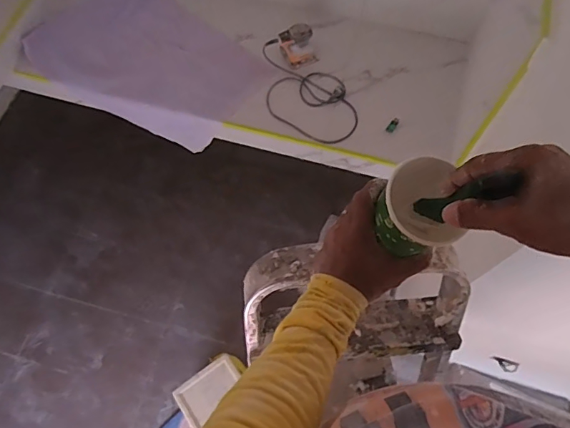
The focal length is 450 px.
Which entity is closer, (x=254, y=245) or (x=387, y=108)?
(x=387, y=108)

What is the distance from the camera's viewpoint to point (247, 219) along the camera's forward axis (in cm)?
246.7

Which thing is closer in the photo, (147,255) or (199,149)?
(199,149)

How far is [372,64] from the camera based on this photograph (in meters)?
1.861

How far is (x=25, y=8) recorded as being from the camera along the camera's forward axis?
1980mm

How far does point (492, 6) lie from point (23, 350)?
2.575 metres

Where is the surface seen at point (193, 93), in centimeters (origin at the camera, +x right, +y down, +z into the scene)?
(-36.6, -48.2, 179.1)

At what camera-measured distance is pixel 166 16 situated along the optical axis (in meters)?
1.930

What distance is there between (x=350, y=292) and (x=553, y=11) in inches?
35.03

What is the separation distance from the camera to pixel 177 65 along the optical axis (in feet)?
6.058

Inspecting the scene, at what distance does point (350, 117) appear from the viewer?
168.5 cm

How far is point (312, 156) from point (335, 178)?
0.689m

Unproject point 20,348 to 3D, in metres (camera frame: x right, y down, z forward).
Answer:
(-1.346, 0.682, 2.278)

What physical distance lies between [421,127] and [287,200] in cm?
95.4

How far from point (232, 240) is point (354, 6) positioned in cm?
133.1

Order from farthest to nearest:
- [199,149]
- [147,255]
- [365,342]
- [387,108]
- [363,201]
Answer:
[147,255]
[199,149]
[387,108]
[365,342]
[363,201]

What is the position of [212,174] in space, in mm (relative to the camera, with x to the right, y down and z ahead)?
(-402, -215, 2467)

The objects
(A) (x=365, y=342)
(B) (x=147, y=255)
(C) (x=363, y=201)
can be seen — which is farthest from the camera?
(B) (x=147, y=255)

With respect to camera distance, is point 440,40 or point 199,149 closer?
point 440,40

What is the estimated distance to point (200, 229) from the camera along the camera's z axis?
248.3cm

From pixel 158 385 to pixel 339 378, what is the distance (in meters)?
1.454

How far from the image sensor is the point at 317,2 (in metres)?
1.785

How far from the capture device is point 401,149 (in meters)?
1.645
